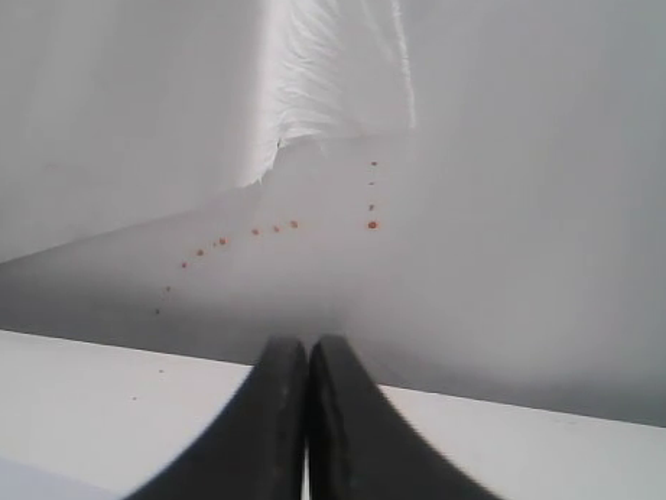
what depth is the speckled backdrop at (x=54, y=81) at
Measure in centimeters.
70.6 cm
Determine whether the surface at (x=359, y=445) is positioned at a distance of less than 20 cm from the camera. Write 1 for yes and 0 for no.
1
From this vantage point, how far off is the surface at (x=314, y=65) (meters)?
0.663 m
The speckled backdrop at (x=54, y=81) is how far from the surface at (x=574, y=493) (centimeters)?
60.5 cm
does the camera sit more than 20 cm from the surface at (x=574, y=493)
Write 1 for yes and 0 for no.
1
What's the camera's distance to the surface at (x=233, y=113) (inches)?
26.2 in
